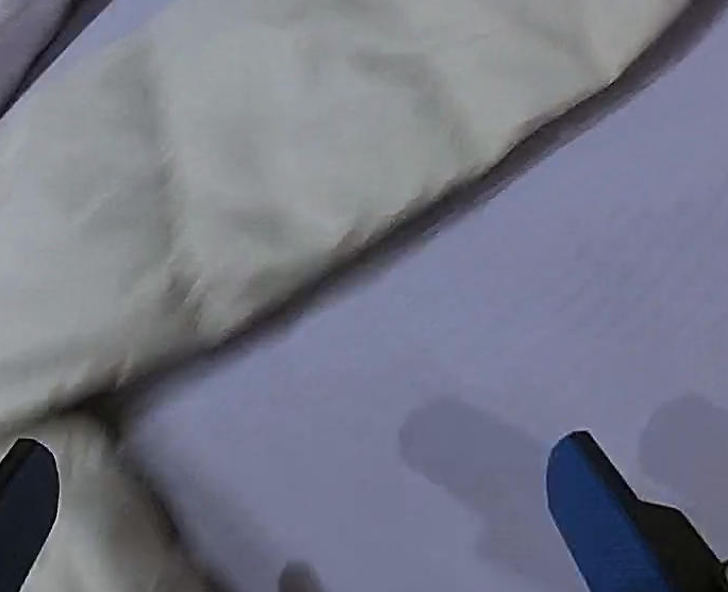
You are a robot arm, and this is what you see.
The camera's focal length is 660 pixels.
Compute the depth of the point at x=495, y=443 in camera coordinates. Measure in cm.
14.4 centimeters

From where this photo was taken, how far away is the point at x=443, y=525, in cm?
14.2 centimeters

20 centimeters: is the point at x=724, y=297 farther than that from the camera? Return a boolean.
false

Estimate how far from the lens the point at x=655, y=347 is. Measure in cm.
13.4 centimeters

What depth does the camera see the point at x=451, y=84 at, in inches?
6.5 inches

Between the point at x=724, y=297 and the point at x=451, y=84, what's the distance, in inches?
3.5 inches

